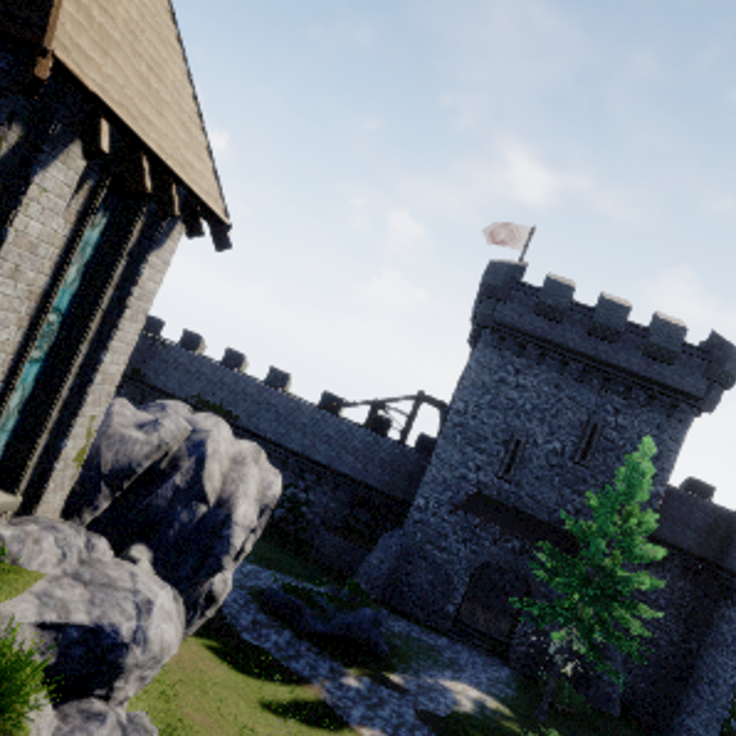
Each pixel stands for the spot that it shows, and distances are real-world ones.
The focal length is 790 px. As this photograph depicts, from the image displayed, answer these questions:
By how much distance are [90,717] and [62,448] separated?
12.9ft

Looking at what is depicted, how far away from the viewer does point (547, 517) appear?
38.6m

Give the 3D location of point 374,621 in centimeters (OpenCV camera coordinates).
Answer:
(0, 854, 2830)

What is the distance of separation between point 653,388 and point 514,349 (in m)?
6.22

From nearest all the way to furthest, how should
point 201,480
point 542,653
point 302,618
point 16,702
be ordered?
point 16,702 < point 201,480 < point 302,618 < point 542,653

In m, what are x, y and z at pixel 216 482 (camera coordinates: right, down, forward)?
(-3.10, 2.25, 15.78)

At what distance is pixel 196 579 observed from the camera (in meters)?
14.8

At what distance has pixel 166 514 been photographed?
14830 mm

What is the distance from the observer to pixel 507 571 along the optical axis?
46.4 metres

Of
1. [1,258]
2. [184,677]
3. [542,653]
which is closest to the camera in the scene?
[1,258]

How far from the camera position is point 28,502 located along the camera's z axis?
11.9 meters

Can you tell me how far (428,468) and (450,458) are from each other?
1195 mm

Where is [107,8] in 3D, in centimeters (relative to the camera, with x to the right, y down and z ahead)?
(-330, -455, 926)

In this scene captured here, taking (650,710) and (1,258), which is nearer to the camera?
(1,258)

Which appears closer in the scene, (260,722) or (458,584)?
(260,722)

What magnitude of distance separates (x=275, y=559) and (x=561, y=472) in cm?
1382

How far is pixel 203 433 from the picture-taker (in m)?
16.2

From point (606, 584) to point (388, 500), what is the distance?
48.4ft

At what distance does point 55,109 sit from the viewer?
8318mm

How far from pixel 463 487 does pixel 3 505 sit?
97.6 ft

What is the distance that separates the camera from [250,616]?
25.9 m

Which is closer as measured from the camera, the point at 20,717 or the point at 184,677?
the point at 20,717

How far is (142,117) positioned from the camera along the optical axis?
32.5ft
